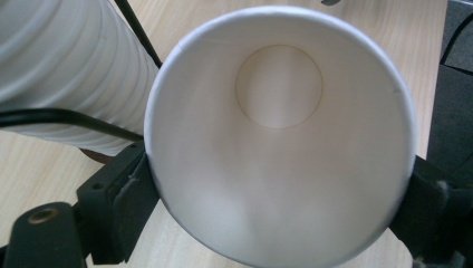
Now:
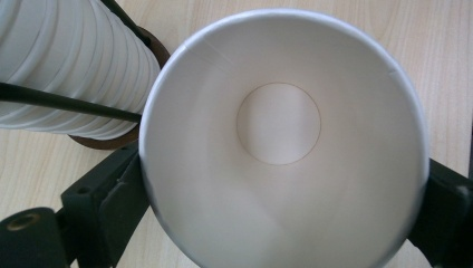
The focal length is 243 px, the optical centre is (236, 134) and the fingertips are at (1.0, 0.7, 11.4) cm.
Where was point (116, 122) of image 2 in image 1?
[122, 141]
